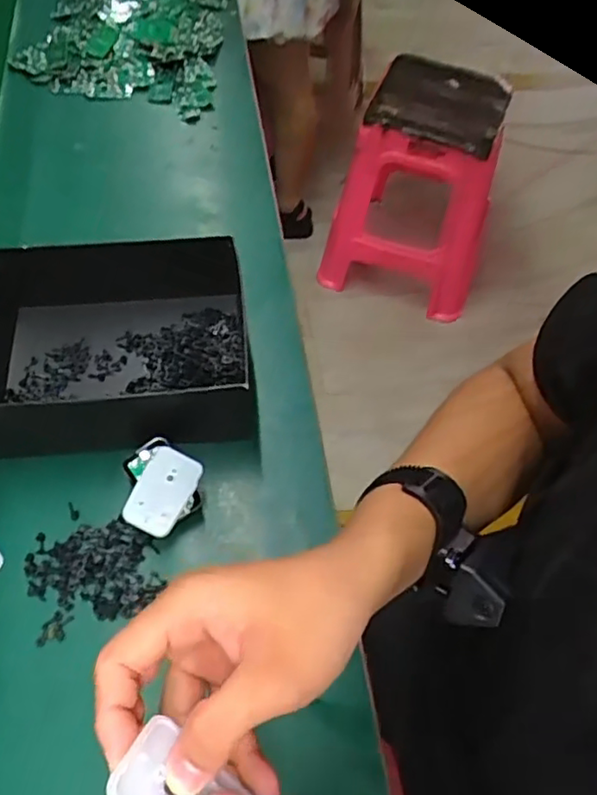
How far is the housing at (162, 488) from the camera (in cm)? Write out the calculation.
Opposite edges: (178, 450), (136, 528)
True span ≈ 7.3 cm
Span in the image = sqrt((178 - 136)^2 + (528 - 450)^2) = 89 px
Focal length ≈ 630 px
Distance = focal length * true span / span in the image = 630 * 7.3 / 89 = 51.7 cm
